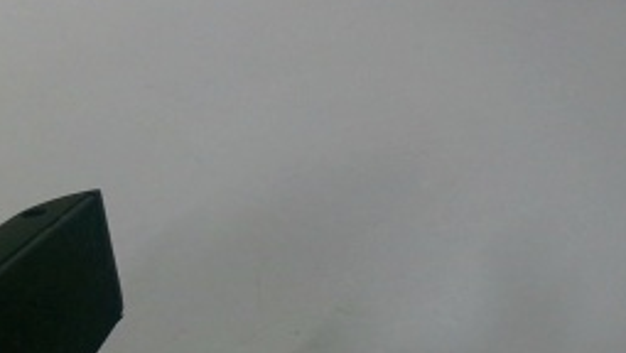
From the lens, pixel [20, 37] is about 10.1 inches away.
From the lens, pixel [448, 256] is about 5.9 inches away.
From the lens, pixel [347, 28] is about 9.0 inches away.
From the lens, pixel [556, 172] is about 6.5 inches away.
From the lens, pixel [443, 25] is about 8.7 inches away.
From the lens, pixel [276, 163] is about 7.2 inches away.
